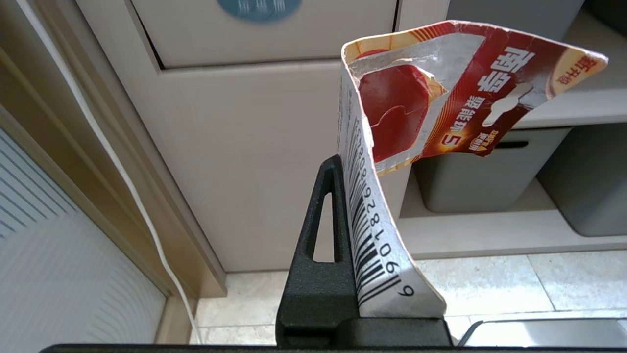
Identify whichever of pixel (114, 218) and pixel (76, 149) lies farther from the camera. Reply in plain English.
Pixel (114, 218) lies farther out.
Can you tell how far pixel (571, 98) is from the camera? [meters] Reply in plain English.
Estimated at 0.534 meters.
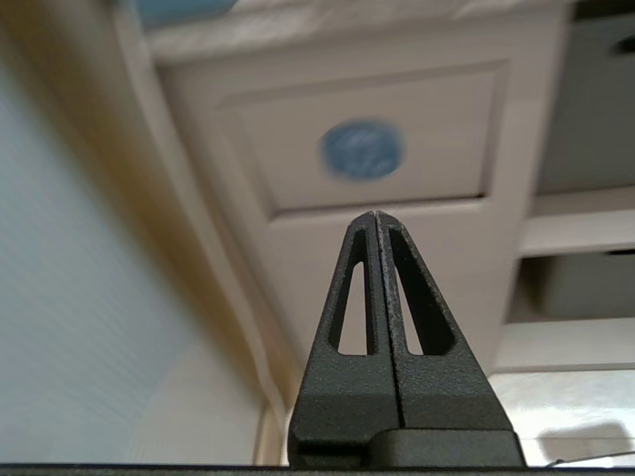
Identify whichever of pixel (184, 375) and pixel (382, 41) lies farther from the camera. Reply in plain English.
Pixel (184, 375) lies farther out.
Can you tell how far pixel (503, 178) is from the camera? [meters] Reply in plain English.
Estimated at 0.540 meters.
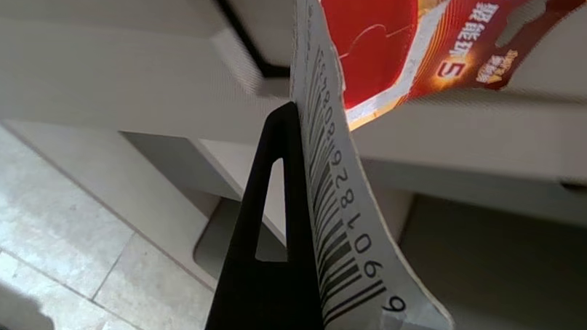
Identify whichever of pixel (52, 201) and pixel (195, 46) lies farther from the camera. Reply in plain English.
Pixel (52, 201) lies farther out.
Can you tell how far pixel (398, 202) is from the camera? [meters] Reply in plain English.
Estimated at 0.797 meters.
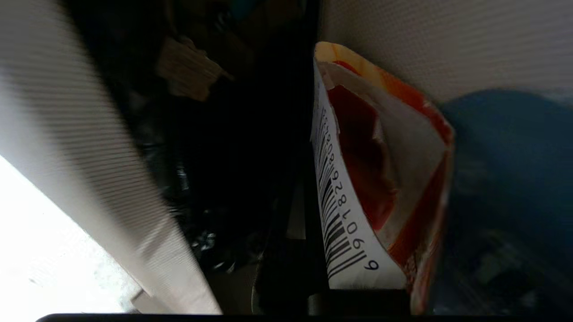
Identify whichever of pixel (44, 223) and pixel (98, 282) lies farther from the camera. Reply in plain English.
Pixel (98, 282) lies farther out.
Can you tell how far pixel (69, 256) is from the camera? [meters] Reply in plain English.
Estimated at 0.722 meters.
